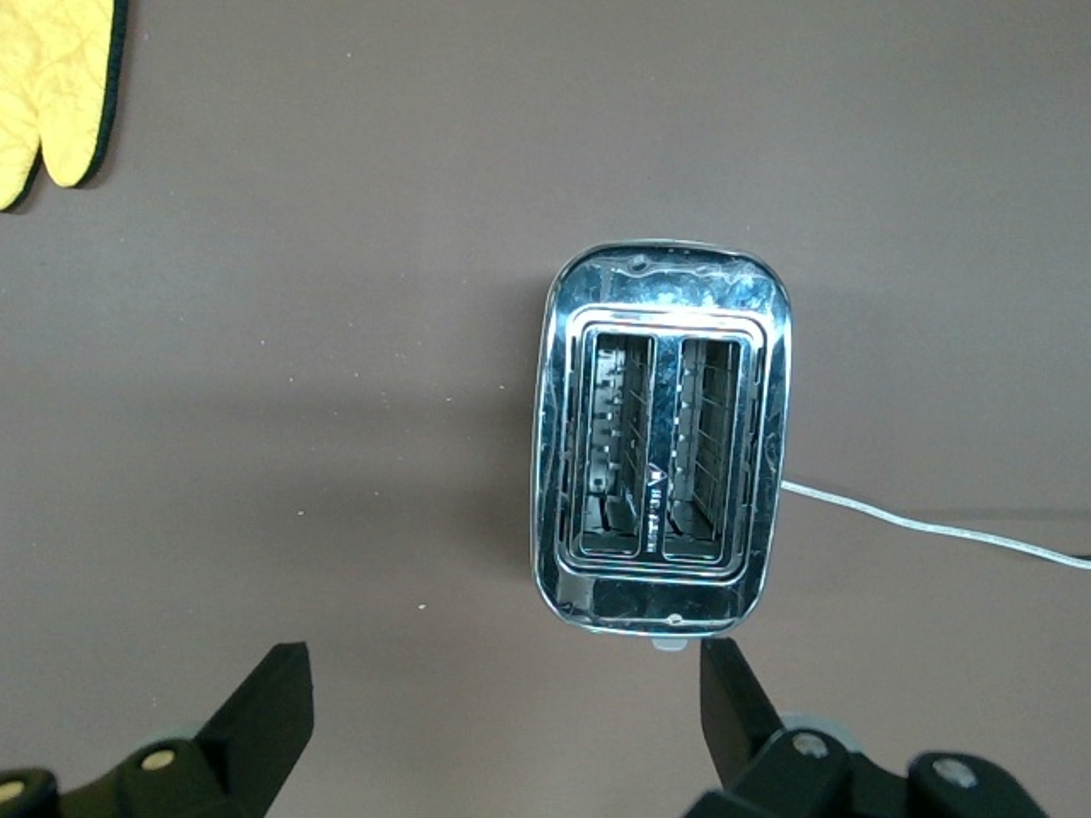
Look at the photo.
[INFO] breadth of the toaster at [665, 457]: 155 mm.
[INFO] the toaster at [665, 457] long side: 248 mm.
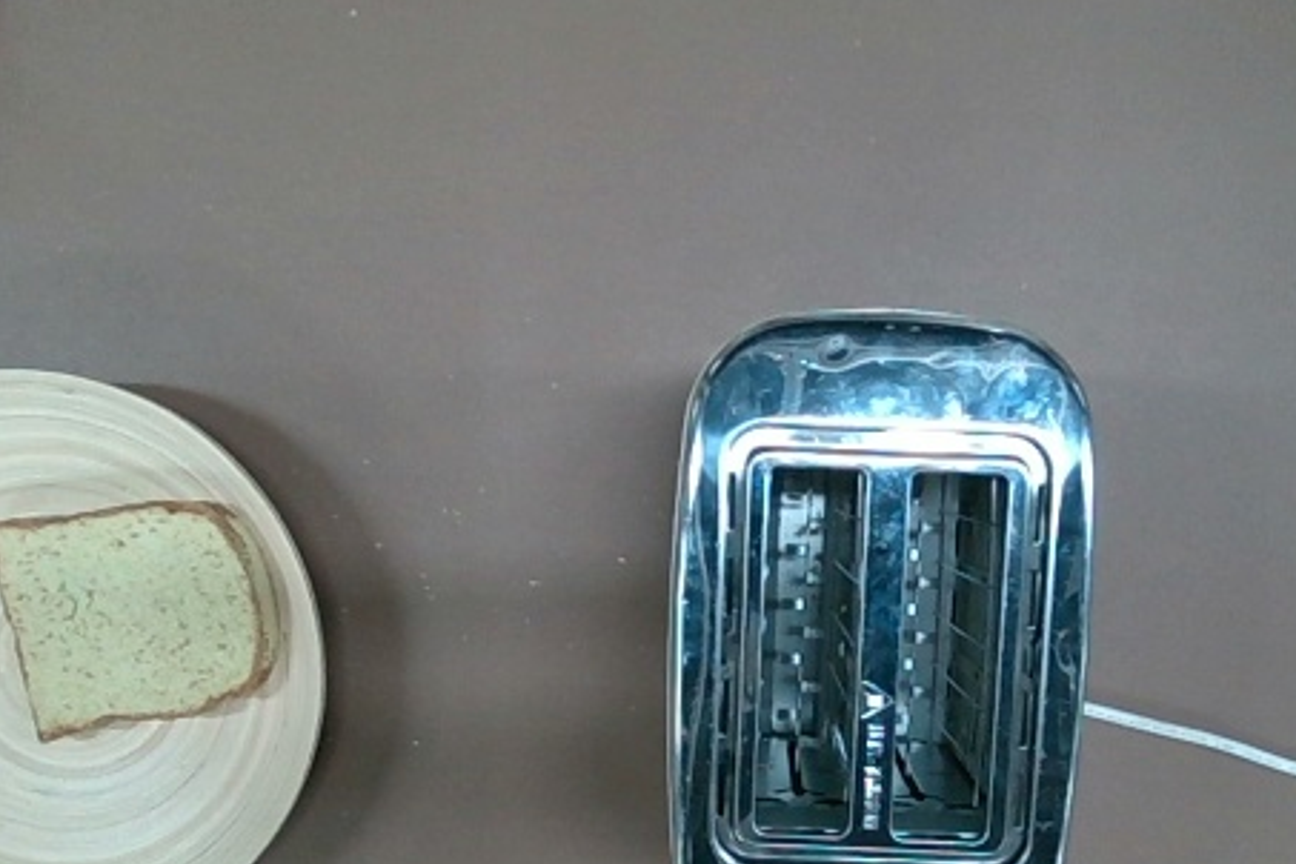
[INFO] breadth of the toast at [127, 616]: 136 mm.
